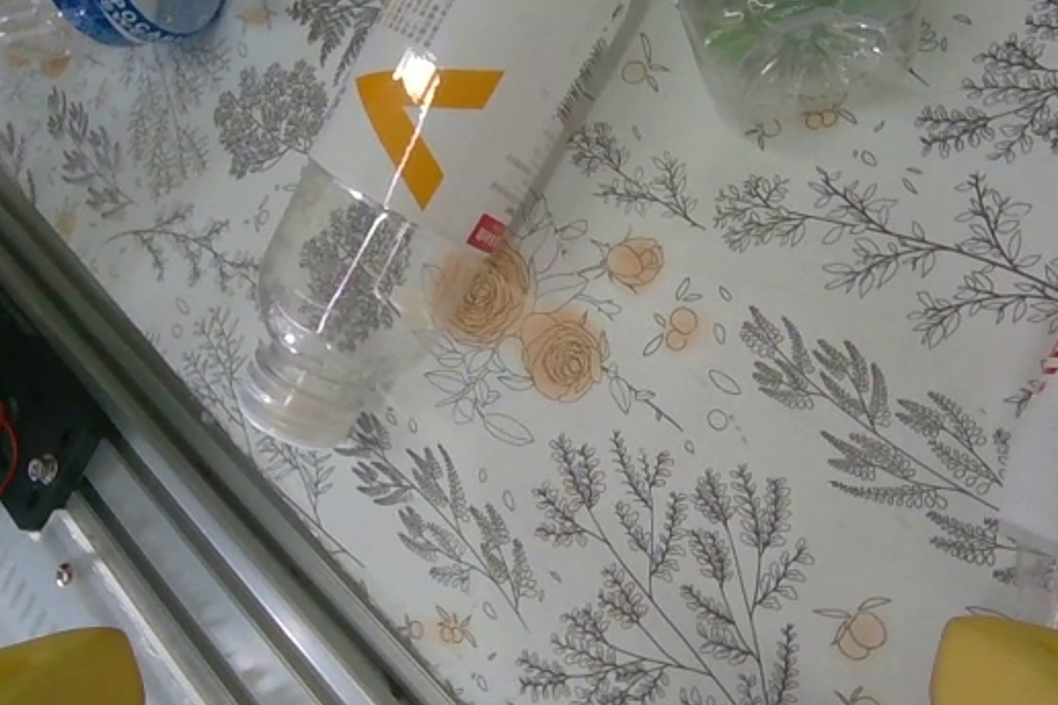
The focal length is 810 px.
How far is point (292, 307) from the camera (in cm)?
25.3
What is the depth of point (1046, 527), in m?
0.171
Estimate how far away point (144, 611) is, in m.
0.342
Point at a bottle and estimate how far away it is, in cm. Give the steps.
Location: (432, 146)
Opposite edges: (331, 118), (512, 211)
Size in pixels = sqrt((512 - 331)^2 + (211 - 118)^2) = 203 px
Actual size: about 6.0 cm
Distance = focal length * actual size / size in pixels = 810 * 6.0 / 203 = 23.9 cm
